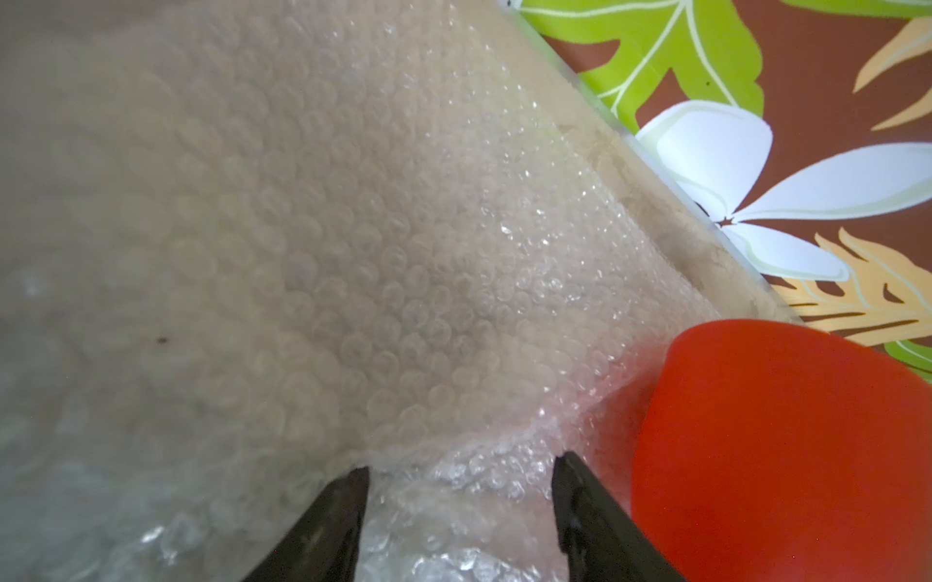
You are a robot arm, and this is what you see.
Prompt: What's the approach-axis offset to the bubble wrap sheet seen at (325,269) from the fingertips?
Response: 3 centimetres

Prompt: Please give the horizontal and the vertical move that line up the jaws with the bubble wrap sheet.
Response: 4 centimetres to the left, 5 centimetres up

